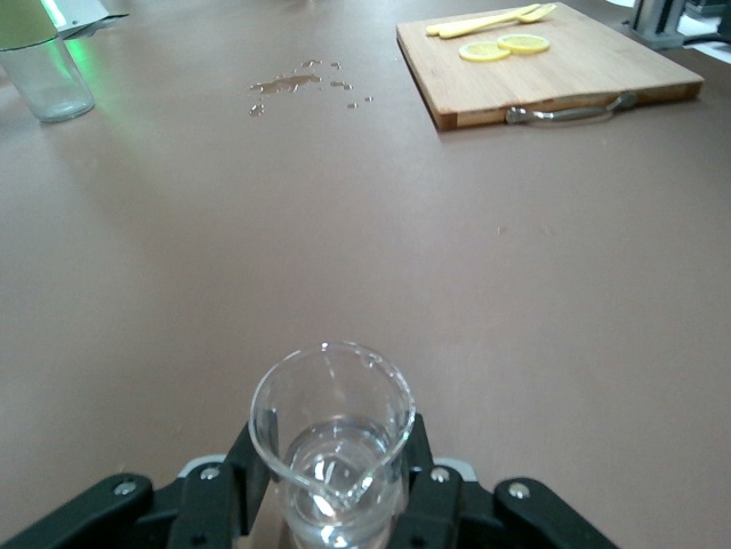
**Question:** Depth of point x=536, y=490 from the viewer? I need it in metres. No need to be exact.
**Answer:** 0.11m

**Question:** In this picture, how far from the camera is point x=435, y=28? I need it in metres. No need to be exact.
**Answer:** 0.57m

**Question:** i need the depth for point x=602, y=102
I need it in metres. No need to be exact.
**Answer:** 0.39m

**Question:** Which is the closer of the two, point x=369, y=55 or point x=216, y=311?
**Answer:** Point x=216, y=311

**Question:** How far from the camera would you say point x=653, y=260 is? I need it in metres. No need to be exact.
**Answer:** 0.25m

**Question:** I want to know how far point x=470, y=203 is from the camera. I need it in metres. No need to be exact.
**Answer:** 0.32m

